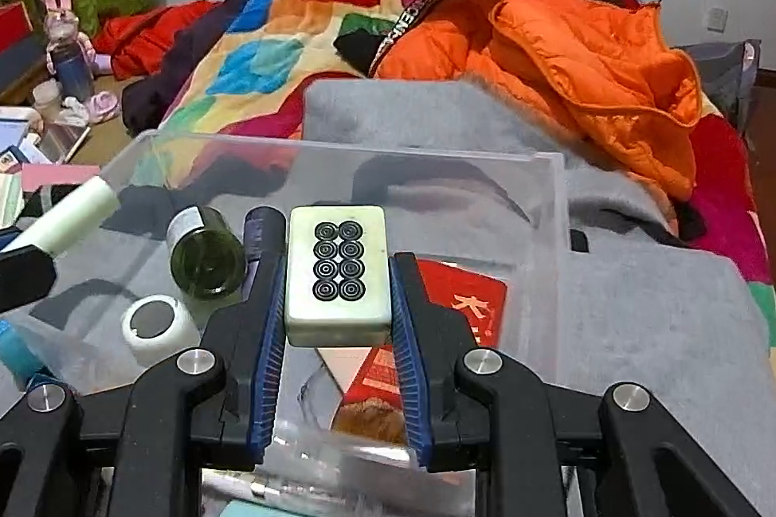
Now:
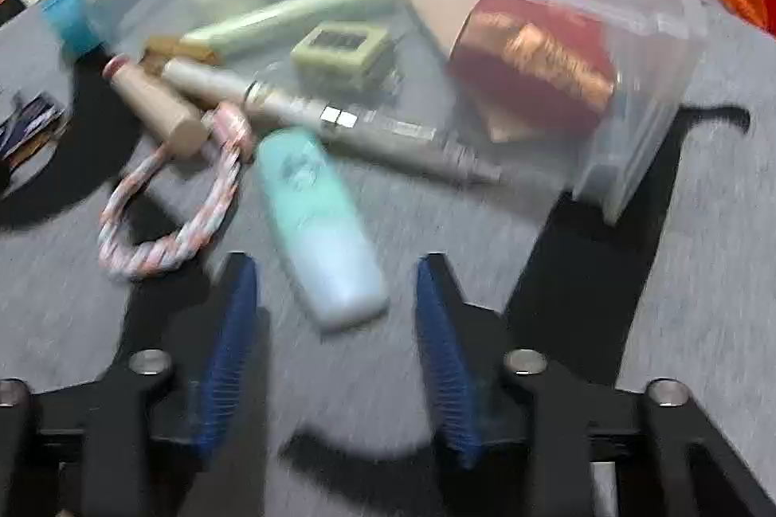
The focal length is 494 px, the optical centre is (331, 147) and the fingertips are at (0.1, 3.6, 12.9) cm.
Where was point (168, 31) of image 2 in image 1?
[112, 371]
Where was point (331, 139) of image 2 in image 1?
[263, 503]
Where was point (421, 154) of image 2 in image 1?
[338, 513]
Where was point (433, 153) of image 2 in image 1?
[347, 513]
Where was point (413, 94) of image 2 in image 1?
[322, 456]
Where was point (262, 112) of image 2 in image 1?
[204, 483]
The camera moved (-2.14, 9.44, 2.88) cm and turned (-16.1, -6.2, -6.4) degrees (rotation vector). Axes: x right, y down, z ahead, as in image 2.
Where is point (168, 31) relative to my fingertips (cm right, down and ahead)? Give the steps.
Same point in image 1: (112, 371)
Lens distortion: too large to triangulate
Depth by eye ≈ 19.8 cm
Right of the camera ≈ -6.9 cm
Down from the camera ≈ -4.9 cm
Offset = (right, down, depth) - fingertips = (-6.9, -4.9, 19.8) - (0.1, 3.6, 12.9) = (-7.0, -8.5, 6.9) cm
Between the fingers? no
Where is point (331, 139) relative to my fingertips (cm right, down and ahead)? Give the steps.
Same point in image 1: (263, 503)
Lens distortion: too large to triangulate
Depth by eye ≈ 16.8 cm
Right of the camera = (x - centre x) · depth / focal length = (331 - 331) · 16.8 / 494 = 0.0 cm
Down from the camera = (y - centre y) · depth / focal length = (139 - 147) · 16.8 / 494 = -0.3 cm
Offset = (right, down, depth) - fingertips = (0.0, -0.3, 16.8) - (0.1, 3.6, 12.9) = (-0.1, -3.9, 3.9) cm
Between the fingers? no
